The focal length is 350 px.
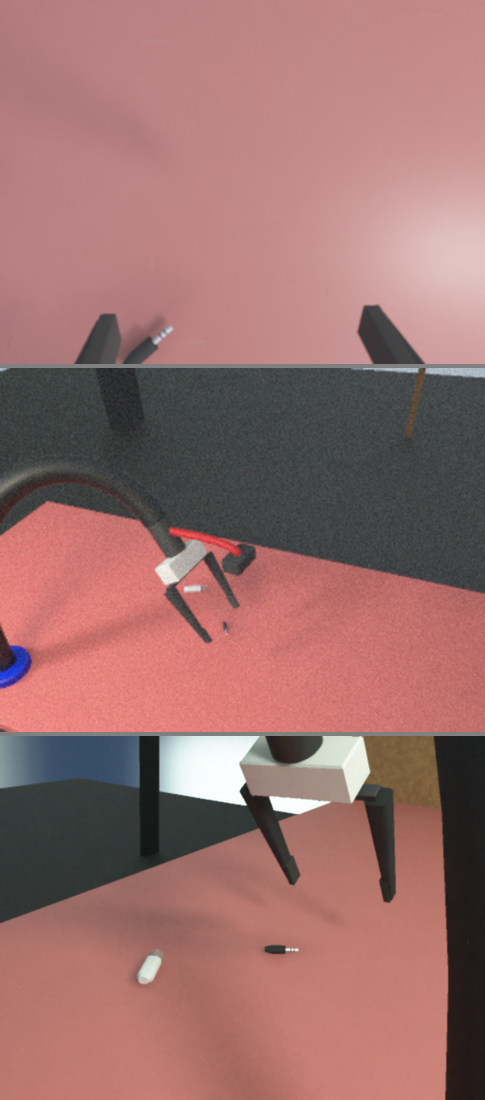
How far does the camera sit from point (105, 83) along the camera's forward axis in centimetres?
22.3

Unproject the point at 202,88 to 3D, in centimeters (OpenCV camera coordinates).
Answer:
(-2.9, -6.1, 23.3)

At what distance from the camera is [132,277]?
203 millimetres

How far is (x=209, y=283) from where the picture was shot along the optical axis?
0.691 feet

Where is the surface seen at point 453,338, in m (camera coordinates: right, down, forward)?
(0.134, 0.101, 0.231)

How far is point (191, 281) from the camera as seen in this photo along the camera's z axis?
0.209 meters

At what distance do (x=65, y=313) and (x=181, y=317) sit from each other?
2.76 inches

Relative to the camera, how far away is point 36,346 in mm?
187

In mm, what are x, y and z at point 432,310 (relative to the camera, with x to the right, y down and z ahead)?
(121, 84, 232)

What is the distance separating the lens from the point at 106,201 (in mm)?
209

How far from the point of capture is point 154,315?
0.201 meters

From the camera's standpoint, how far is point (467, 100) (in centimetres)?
26.4

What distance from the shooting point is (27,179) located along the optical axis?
203 mm
